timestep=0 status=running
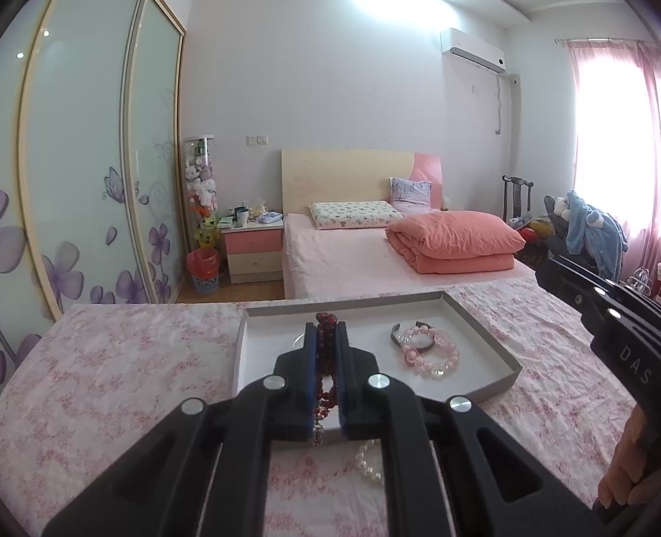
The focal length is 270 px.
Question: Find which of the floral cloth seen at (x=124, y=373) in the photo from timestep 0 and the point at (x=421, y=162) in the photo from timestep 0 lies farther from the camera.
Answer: point at (x=421, y=162) in the photo from timestep 0

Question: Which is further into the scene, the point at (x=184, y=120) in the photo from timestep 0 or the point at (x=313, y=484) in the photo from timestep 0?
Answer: point at (x=184, y=120) in the photo from timestep 0

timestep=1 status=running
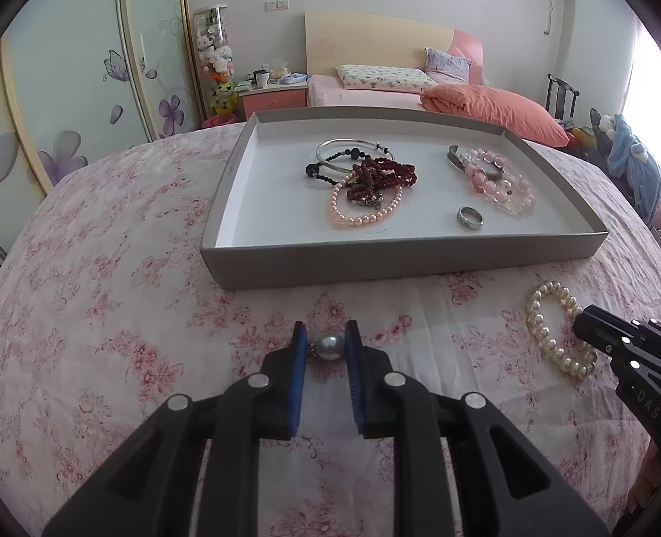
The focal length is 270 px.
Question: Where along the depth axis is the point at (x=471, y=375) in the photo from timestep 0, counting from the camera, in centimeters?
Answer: 28

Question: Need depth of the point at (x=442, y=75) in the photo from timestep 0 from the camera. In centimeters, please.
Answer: 196

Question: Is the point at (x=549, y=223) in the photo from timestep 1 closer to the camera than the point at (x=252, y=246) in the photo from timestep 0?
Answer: Yes.

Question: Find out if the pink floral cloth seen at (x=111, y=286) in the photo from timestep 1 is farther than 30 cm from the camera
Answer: No.

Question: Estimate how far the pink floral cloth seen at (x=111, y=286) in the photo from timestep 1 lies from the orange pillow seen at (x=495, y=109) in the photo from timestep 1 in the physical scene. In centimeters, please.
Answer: 131

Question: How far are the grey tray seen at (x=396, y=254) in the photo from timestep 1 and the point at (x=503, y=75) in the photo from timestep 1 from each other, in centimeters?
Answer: 286

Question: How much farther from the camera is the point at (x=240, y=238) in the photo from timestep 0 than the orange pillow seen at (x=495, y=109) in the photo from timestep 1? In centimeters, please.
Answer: 106

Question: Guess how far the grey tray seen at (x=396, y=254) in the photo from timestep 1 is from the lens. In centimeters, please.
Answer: 13

